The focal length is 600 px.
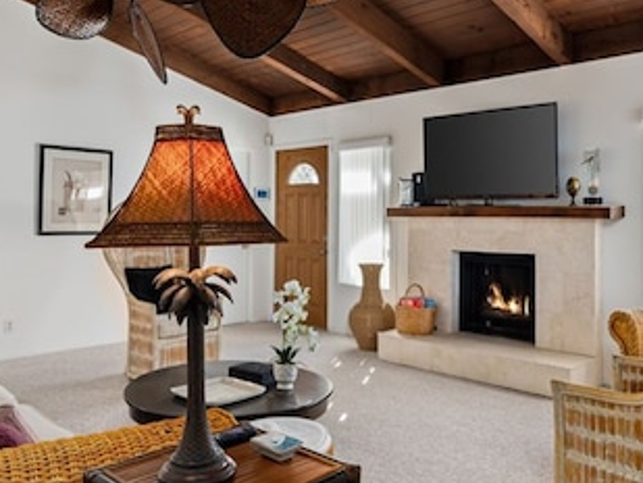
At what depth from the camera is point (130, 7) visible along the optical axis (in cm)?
256

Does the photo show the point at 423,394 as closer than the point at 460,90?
Yes

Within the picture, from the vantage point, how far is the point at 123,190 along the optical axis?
234 inches

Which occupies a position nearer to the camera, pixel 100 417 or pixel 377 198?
pixel 100 417

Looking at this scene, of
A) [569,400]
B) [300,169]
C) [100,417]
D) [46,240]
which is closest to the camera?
[569,400]

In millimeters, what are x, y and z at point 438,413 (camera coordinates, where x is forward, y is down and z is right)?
(3824, 1079, 745)

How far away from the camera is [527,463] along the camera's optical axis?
3.03 m

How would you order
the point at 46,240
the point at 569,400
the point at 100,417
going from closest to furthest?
the point at 569,400
the point at 100,417
the point at 46,240

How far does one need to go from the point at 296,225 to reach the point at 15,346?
300 centimetres

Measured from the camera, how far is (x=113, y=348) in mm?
5697

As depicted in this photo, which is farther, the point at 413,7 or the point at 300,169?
the point at 300,169

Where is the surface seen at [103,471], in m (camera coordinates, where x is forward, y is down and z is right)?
(1.26, 0.46, -0.44)

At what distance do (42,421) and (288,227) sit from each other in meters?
4.56

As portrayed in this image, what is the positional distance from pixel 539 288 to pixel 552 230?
46cm

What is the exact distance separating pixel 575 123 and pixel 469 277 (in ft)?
5.12

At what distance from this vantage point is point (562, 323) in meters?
4.44

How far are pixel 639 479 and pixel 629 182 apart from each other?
9.10 ft

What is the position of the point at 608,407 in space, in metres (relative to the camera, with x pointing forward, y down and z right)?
(2.10, 0.58, 1.02)

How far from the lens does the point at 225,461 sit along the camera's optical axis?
127 cm

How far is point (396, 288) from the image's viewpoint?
5.79 m

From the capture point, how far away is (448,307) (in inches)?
205

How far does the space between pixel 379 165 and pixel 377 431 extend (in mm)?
3082

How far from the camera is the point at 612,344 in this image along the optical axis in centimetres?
434
